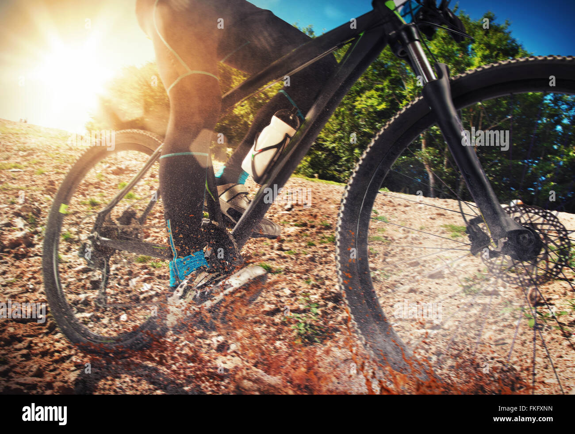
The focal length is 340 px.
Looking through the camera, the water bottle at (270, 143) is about 77.5 centimetres away.
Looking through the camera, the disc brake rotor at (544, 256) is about 68.1 centimetres away.
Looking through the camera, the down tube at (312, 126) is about 76.1 centimetres away.
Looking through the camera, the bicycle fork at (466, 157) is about 64.7 centimetres away.
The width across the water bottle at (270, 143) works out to 7.1 centimetres.
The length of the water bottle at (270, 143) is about 18.7 centimetres.
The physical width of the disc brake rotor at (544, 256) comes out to 18.5 centimetres.
